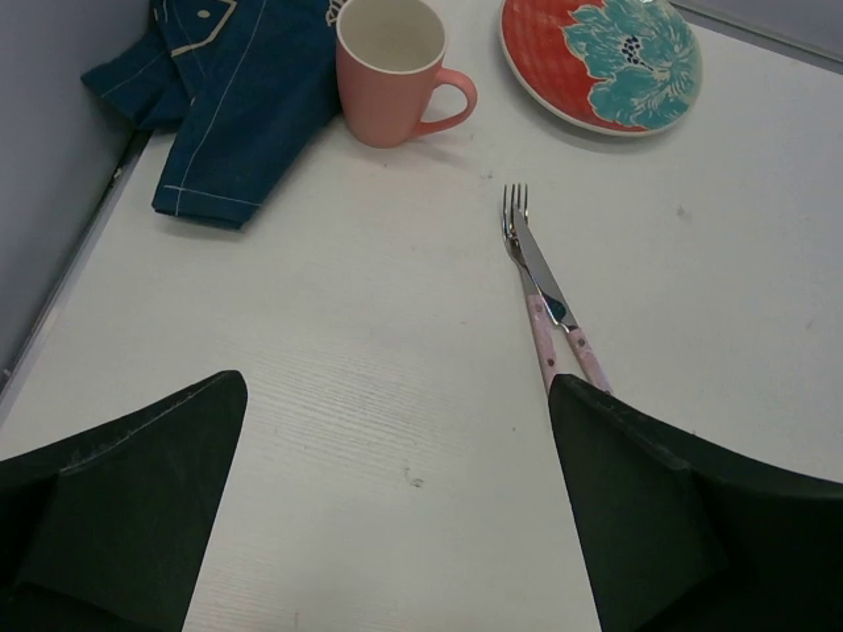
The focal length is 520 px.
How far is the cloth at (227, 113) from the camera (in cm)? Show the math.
Real size: about 16.5 cm
Endpoints: (124, 113), (335, 113)
Size in the image = 335 - 124 = 211 px
Distance from the camera = focal length * real size / size in the image = 520 * 16.5 / 211 = 40.7 cm
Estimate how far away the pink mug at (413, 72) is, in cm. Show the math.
Real size: about 8.9 cm
Endpoints: (337, 74), (456, 71)
Size in the image = sqrt((456 - 337)^2 + (74 - 71)^2) = 119 px
Distance from the camera = focal length * real size / size in the image = 520 * 8.9 / 119 = 38.9 cm
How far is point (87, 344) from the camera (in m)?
0.368
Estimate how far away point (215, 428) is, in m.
0.129
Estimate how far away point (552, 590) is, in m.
0.363
